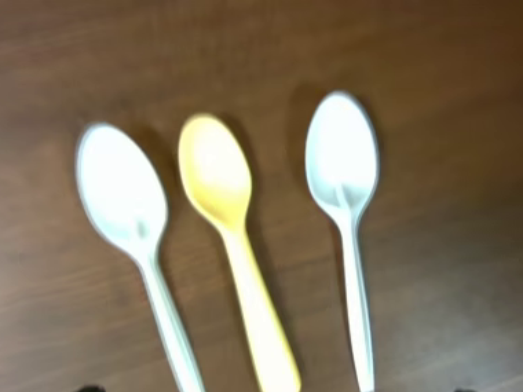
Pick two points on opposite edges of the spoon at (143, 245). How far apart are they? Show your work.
True size ≈ 14.2 cm
Endpoints: (92, 125), (200, 378)
Apparent size = √((200 - 92)² + (378 - 125)²) = 275 px
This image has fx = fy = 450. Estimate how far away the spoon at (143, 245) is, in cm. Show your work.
Distance = focal length · true size / apparent size = 450 · 14.2 / 275 = 23.2 cm
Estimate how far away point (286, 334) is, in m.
0.251
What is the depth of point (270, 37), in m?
0.225
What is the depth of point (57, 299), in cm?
22.9
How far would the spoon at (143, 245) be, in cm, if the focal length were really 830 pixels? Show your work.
Distance = focal length · true size / apparent size = 830 · 14.2 / 275 = 42.9 cm
